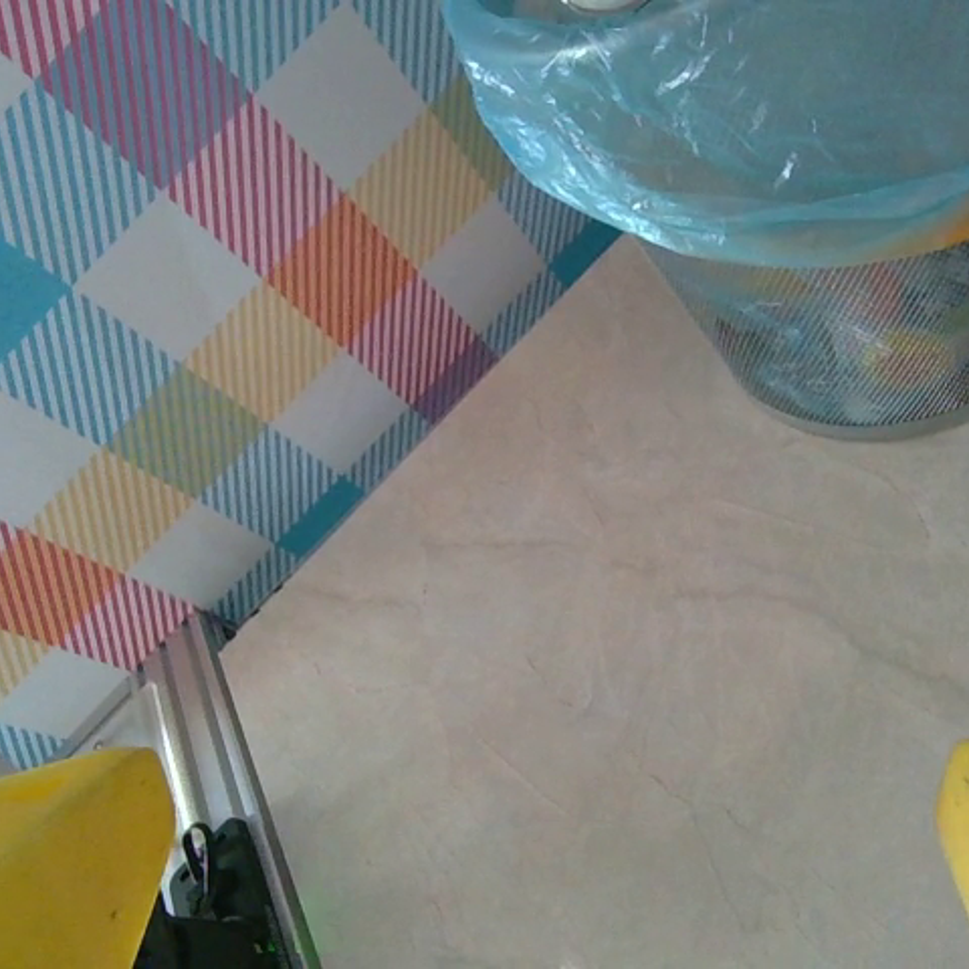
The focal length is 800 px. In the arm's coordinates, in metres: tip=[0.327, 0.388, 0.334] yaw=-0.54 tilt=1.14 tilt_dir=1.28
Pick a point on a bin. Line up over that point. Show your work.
Bin: at (959, 281)
Where the gripper would land: (924, 968)
Gap right in the image ≈ 0.094 m
Gap up in the image ≈ 0.235 m
Image right, in the arm's axes = (cos(yaw), sin(yaw)) = (cos(-0.54), sin(-0.54)) = (0.858, -0.514)
Image up, in the arm's axes = (-sin(yaw), cos(yaw)) = (0.514, 0.858)
Move = gap right × image right + gap up × image up = 0.094 × (0.858, -0.514) + 0.235 × (0.514, 0.858) = (0.201, 0.153) m
Target = tip + move = (0.327, 0.388) + (0.201, 0.153) = (0.528, 0.541) m
Distance to move = √(0.201² + 0.153²) = 0.253 m
Lined up before the move (within 0.02 m)? 0.253 ≥ 0.02, so no
